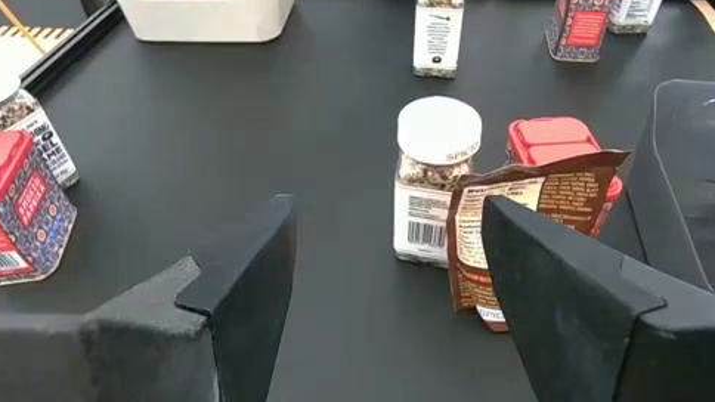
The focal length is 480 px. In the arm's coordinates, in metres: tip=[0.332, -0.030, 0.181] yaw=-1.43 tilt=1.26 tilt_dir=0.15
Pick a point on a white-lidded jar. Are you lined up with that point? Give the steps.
White-lidded jar: at (436, 178)
Going straight down, the gripper lands: below the picture
Error right in the picture ≈ 0.037 m
Error up in the picture ≈ 0.119 m
Picture right, in the arm's axes = (cos(yaw), sin(yaw)) = (cos(-1.43), sin(-1.43)) = (0.140, -0.990)
Picture up, in the arm's axes = (-sin(yaw), cos(yaw)) = (0.990, 0.140)
Move = error right × picture right + error up × picture up = 0.037 × (0.140, -0.990) + 0.119 × (0.990, 0.140) = (0.123, -0.020) m
New position = tip + move = (0.332, -0.030) + (0.123, -0.020) = (0.455, -0.050) m
Distance to move = √(0.123² + (-0.020)²) = 0.125 m
Lined up (within 0.02 m)? 0.125 ≥ 0.02, so no
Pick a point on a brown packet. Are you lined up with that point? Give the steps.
Brown packet: at (557, 195)
Going straight down, the gripper lands: below the picture
Error right in the picture ≈ 0.091 m
Error up in the picture ≈ 0.094 m
Picture right, in the arm's axes = (cos(yaw), sin(yaw)) = (cos(-1.43), sin(-1.43)) = (0.140, -0.990)
Picture up, in the arm's axes = (-sin(yaw), cos(yaw)) = (0.990, 0.140)
Move = error right × picture right + error up × picture up = 0.091 × (0.140, -0.990) + 0.094 × (0.990, 0.140) = (0.106, -0.077) m
New position = tip + move = (0.332, -0.030) + (0.106, -0.077) = (0.438, -0.107) m
Distance to move = √(0.106² + (-0.077)²) = 0.131 m
Lined up (within 0.02 m)? 0.131 ≥ 0.02, so no
